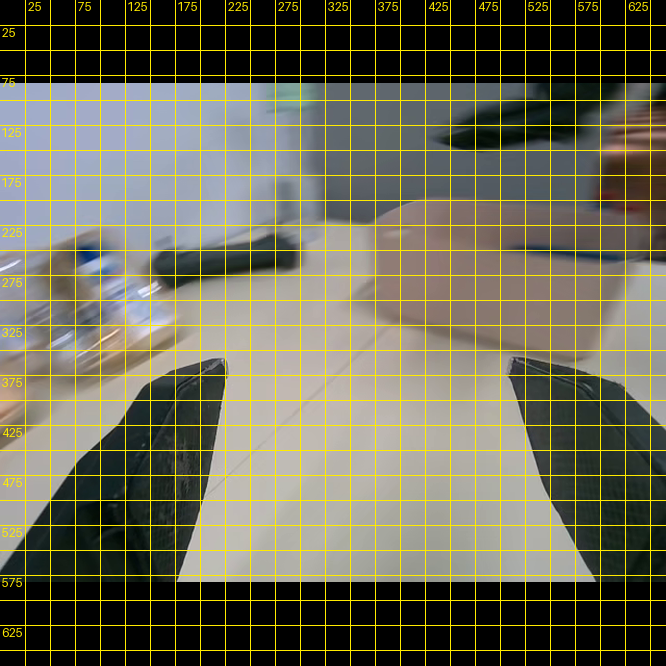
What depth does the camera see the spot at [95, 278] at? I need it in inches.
16.4
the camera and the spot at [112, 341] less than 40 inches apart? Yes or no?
yes
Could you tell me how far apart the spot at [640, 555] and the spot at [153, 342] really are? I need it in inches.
16.8
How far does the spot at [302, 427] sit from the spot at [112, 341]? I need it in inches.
8.6
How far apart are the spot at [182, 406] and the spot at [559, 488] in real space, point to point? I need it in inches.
2.9
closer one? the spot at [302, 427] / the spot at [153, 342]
spot at [302, 427]
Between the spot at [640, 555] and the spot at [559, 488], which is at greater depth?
spot at [559, 488]
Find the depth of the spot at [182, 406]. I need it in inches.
2.8
